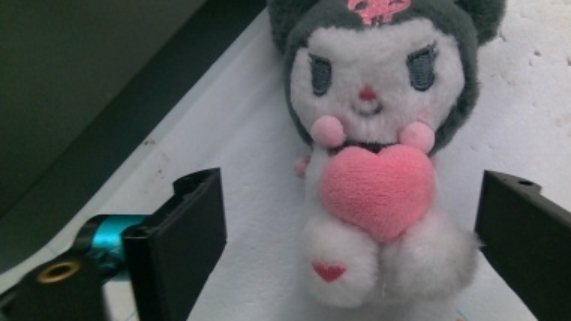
Q1. Which way should a virtual pan shift the view, right or left, so that the pink heart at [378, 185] drifts toward the centre?
A1. Right

Q2. Were the pink heart exchanged with an item placed at the very middle of the picture, in which direction, left or right, would the item be carried?
A2. Right

